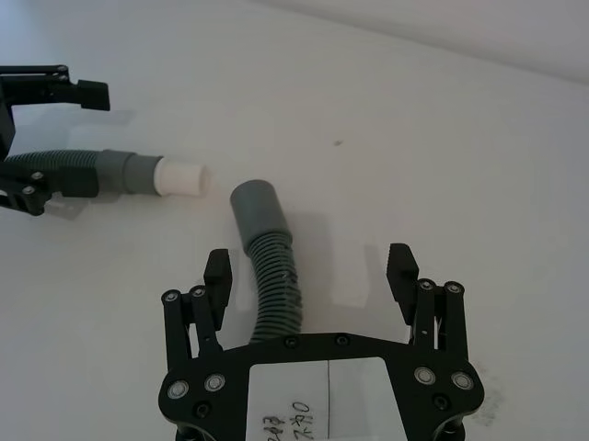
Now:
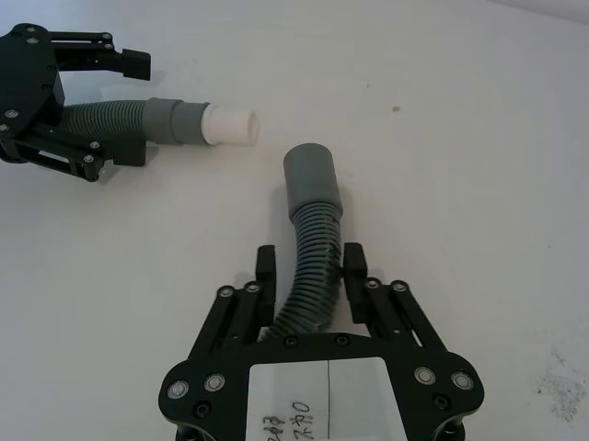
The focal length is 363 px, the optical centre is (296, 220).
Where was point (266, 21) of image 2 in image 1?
[218, 77]
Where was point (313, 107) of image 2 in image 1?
[260, 156]
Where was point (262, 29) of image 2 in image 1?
[214, 85]
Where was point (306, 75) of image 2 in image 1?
[254, 127]
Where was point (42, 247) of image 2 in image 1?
out of view
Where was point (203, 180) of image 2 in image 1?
[156, 227]
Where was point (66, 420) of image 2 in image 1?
out of view
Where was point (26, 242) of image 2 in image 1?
out of view
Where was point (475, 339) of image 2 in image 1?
hidden
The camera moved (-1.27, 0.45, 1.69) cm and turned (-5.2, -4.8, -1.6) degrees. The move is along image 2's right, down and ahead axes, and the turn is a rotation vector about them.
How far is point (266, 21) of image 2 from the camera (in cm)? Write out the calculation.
Match in image 1: (218, 77)
Lens distortion: small
With the camera's turn undone = (218, 77) rotated by (5.2, 4.8, 1.6) degrees = (251, 38)
Shift in y = 38 − 21 = 17 px
Pixels from centre = 38 − 220 = -182 px
Depth = (focal length × move down − pixels from centre × move ahead) / shift = (363 × 0.45 − (-182) × 1.69) / 17 = (163.35 − (-307.58)) / 17 = 470.93 / 17 = 27.7 cm
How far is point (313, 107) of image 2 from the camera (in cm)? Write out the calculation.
Match in image 1: (260, 156)
Lens distortion: small
With the camera's turn undone = (260, 156) rotated by (5.2, 4.8, 1.6) degrees = (292, 121)
Shift in x = 292 − 313 = -21 px
Pixels from centre = 292 − 296 = -4 px
Depth = (focal length × move right − pixels from centre × move ahead) / shift = (363 × (-1.27) − (-4) × 1.69) / (-21) = (-461.01 − (-6.76)) / (-21) = -454.25 / (-21) = 21.6 cm
